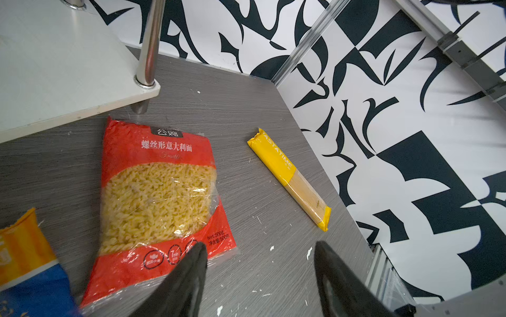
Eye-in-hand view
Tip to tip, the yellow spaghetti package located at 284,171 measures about thirty centimetres.
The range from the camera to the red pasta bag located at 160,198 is twenty-five centimetres.
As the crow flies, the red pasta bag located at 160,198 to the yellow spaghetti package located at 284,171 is thirty-one centimetres.
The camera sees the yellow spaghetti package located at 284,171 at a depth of forty-seven centimetres.
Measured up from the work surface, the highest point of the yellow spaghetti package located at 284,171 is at three centimetres.
